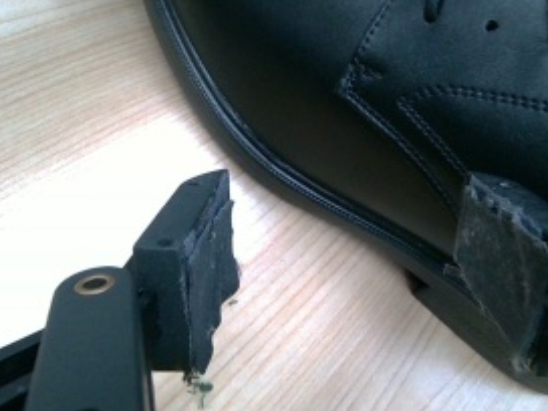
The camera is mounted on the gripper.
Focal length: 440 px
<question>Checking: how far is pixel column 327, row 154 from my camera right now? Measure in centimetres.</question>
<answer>approx. 15.0cm</answer>
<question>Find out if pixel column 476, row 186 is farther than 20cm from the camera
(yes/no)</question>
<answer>no</answer>
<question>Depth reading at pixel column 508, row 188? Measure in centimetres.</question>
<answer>approx. 9.6cm</answer>
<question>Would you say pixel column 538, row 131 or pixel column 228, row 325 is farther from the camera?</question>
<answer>pixel column 228, row 325</answer>
